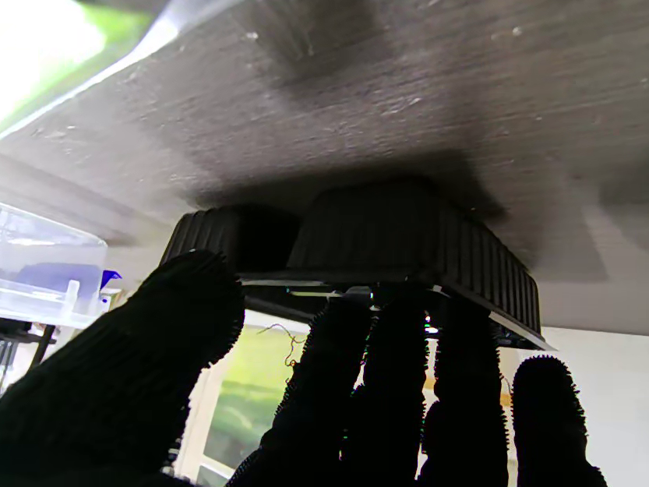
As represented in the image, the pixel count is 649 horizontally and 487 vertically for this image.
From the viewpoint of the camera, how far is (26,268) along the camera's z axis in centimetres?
28.5

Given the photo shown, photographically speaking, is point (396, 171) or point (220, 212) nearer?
point (396, 171)

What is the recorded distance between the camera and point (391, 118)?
0.332ft

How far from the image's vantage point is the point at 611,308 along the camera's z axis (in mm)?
240

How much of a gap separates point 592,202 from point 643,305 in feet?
0.474

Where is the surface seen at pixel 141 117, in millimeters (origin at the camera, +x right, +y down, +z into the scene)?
(-52, -36, 128)

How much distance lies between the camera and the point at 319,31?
8.0 cm

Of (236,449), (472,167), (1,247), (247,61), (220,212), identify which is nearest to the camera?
(247,61)

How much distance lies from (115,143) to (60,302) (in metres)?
0.196

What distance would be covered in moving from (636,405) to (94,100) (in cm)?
35.2

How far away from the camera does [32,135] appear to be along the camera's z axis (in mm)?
160

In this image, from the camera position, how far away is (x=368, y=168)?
126mm

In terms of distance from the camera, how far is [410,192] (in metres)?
0.114

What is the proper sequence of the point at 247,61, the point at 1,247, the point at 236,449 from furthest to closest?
the point at 236,449, the point at 1,247, the point at 247,61

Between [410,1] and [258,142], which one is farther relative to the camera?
[258,142]

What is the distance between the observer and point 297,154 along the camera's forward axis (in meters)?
0.131

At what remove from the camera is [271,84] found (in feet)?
0.325

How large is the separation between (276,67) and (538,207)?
0.090 m

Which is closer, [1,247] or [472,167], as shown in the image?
[472,167]

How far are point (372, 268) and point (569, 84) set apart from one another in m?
0.056

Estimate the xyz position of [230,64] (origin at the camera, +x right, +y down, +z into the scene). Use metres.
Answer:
(-0.020, -0.038, 0.096)

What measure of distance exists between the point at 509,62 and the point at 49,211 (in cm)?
28.2

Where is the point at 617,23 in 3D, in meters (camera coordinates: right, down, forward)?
(0.044, -0.033, 0.062)
